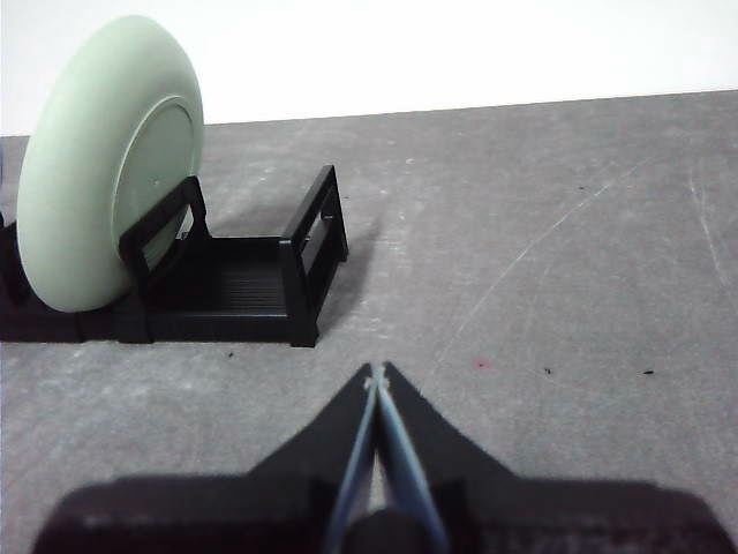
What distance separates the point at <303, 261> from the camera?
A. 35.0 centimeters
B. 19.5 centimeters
A

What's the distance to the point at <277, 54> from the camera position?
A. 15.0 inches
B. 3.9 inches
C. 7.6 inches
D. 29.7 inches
D

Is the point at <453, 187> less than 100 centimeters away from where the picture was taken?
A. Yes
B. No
A

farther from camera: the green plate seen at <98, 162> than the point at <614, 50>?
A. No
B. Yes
A

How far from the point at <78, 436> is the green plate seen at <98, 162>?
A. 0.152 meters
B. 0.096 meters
A

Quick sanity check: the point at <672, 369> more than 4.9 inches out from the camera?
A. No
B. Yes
B

